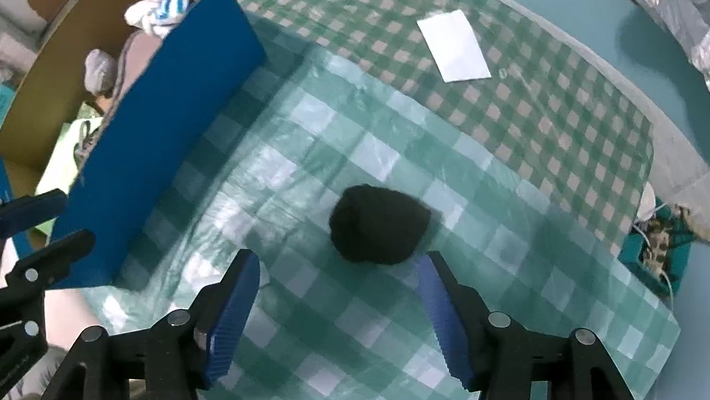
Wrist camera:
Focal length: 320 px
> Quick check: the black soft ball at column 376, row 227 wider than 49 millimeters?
yes
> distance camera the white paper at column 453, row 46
I'd estimate 24.4 inches.
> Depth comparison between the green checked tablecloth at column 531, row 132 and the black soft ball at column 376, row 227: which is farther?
Looks like the green checked tablecloth.
